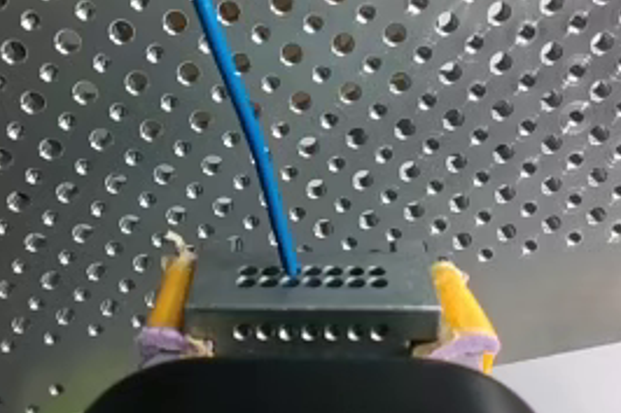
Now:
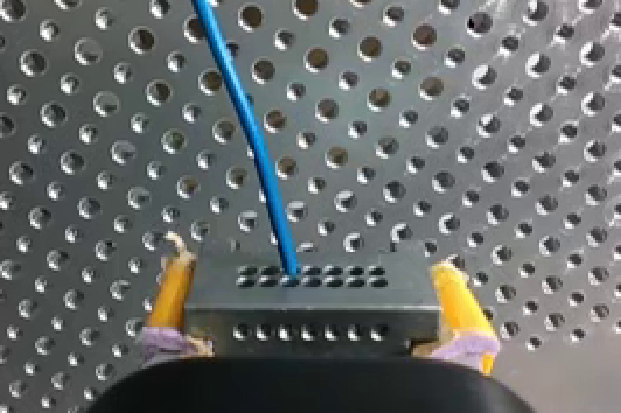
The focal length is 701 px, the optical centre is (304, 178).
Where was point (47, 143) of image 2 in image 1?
[26, 130]
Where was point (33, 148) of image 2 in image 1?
[12, 134]
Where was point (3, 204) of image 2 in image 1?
out of view
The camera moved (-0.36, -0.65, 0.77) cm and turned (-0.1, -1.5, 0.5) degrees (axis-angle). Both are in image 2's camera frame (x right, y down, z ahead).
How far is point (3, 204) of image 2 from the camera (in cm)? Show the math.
Match in image 1: out of view, so can't triangulate
Estimated depth ≈ 26.3 cm
